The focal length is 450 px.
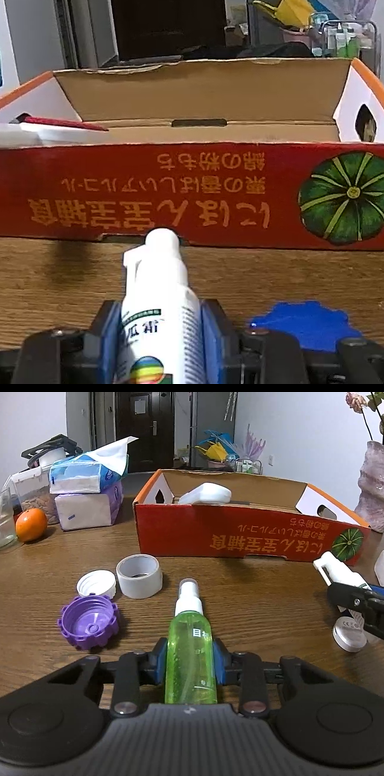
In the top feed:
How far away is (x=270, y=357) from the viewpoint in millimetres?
85

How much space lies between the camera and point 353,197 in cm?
24.0

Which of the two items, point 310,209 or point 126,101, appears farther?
point 126,101

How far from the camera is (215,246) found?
0.900ft

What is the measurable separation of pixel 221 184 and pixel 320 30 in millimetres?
1808

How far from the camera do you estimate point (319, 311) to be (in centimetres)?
19.5

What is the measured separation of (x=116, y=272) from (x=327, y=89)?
293mm

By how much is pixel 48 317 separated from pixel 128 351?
0.131 meters

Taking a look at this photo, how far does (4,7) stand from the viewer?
2.395 meters

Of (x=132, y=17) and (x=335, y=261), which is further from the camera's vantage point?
(x=132, y=17)

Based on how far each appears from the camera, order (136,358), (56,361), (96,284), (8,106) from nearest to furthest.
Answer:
(56,361) < (136,358) < (96,284) < (8,106)

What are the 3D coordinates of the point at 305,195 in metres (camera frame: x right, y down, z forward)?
(0.063, 0.002, 0.245)

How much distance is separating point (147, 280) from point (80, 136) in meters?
0.201

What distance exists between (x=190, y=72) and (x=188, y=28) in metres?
4.346

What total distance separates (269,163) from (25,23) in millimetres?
2913

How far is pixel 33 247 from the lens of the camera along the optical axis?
0.952 feet

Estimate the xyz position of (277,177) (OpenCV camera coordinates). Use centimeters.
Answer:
(4.7, -0.8, 24.2)

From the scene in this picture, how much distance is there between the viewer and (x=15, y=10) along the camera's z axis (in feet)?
8.310

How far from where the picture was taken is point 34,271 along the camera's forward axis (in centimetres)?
26.6

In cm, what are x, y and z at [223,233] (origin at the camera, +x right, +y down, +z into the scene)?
(1.9, 2.5, 26.8)

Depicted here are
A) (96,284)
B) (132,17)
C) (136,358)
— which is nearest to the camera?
(136,358)

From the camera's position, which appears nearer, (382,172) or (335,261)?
(382,172)

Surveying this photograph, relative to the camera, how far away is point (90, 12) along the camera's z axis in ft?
12.816
